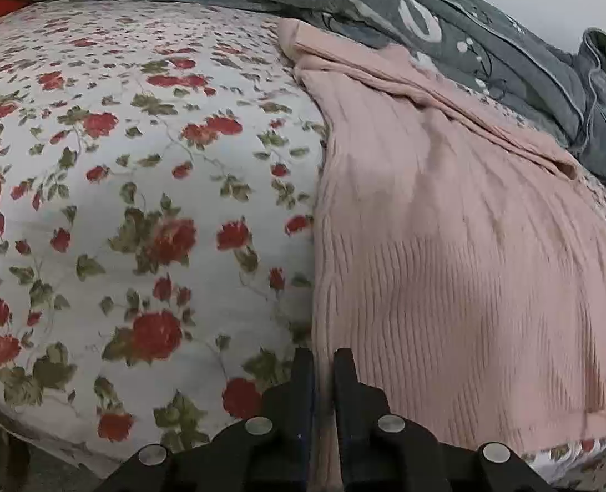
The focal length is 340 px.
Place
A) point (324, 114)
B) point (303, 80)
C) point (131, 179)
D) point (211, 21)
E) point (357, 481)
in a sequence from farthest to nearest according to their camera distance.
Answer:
point (211, 21) → point (303, 80) → point (324, 114) → point (131, 179) → point (357, 481)

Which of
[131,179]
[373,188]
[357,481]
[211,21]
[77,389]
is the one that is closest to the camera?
[357,481]

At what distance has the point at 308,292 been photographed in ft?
0.449

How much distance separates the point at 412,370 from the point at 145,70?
24.3cm

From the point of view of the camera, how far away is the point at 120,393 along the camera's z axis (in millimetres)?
103

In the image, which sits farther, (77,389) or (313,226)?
(313,226)

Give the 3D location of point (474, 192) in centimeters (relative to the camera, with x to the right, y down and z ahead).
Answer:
(10.7, -3.6, 19.4)

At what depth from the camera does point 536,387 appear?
0.426 ft

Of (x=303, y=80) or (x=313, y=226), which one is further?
(x=303, y=80)

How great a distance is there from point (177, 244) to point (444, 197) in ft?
0.458

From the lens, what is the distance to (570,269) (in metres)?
0.180

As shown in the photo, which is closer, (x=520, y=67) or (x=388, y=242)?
(x=388, y=242)

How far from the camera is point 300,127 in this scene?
0.187 m

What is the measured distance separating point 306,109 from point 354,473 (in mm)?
199

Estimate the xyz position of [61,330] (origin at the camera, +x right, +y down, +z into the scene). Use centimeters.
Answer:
(-9.8, 3.1, 10.9)

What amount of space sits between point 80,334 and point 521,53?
745 millimetres

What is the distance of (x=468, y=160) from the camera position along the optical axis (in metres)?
0.223

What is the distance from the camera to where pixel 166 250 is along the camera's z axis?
13.0 cm

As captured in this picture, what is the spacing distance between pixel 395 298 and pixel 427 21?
0.556 metres

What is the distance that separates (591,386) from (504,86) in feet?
1.963

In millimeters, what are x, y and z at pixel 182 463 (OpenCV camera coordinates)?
(-28, 48, 61)

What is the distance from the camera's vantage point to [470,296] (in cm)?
14.1

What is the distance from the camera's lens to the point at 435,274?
14.2cm
